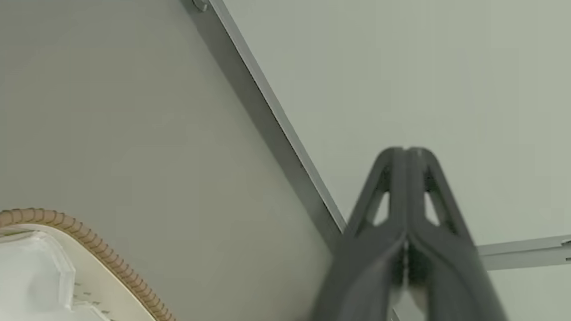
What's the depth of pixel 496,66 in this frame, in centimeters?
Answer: 62.6 cm
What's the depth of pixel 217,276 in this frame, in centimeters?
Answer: 73.5 cm
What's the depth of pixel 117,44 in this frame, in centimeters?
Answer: 65.7 cm
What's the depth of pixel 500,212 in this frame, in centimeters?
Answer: 77.7 cm
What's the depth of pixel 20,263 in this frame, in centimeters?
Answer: 40.6 cm
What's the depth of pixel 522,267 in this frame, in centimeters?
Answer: 83.7 cm
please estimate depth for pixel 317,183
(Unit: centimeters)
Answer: 86.6 cm
